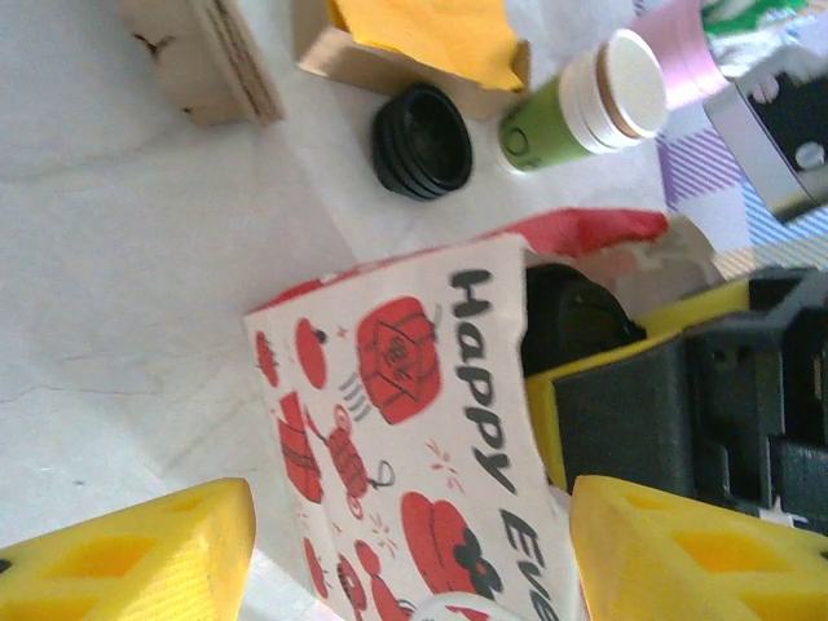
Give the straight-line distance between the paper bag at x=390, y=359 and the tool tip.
around 0.101 meters
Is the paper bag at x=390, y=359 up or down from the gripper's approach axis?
down
